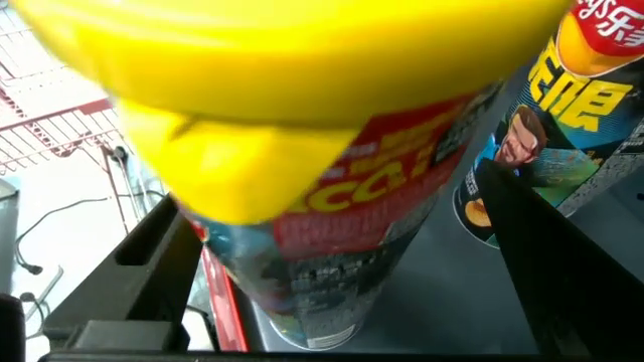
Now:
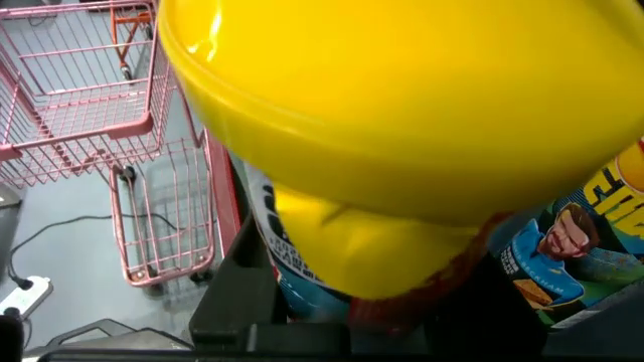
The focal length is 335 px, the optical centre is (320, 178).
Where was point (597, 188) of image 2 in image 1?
[541, 82]
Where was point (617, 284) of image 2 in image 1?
[570, 185]
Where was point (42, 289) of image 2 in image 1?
[53, 272]
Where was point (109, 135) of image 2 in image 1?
[81, 110]
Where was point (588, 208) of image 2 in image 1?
[534, 106]
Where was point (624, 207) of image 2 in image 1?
[566, 97]
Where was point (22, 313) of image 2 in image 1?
[38, 296]
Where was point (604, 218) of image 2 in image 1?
[549, 114]
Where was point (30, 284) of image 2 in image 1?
[40, 269]
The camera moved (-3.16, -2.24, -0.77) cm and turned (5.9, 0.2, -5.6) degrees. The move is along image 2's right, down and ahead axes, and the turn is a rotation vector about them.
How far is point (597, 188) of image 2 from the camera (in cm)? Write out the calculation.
Match in image 1: (541, 82)
Lens distortion: small
With the camera's turn undone = (541, 82) rotated by (-5.9, -0.2, 5.6) degrees = (541, 140)
Shift in x = 541 - 597 = -56 px
Pixels from centre = 541 - 320 = 221 px
Depth = (focal length · move right - pixels from centre · move ahead) / shift = (335 · (-3.16) - 221 · (-0.77)) / (-56) = (-1058.6 - (-170.17)) / (-56) = -888.43 / (-56) = 15.9 cm
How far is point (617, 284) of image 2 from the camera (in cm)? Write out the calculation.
Match in image 1: (570, 185)
Lens distortion: small
With the camera's turn undone = (570, 185) rotated by (-5.9, -0.2, 5.6) degrees = (567, 244)
Shift in x = 567 - 617 = -50 px
Pixels from centre = 567 - 320 = 247 px
Depth = (focal length · move right - pixels from centre · move ahead) / shift = (335 · (-3.16) - 247 · (-0.77)) / (-50) = (-1058.6 - (-190.19)) / (-50) = -868.41 / (-50) = 17.4 cm
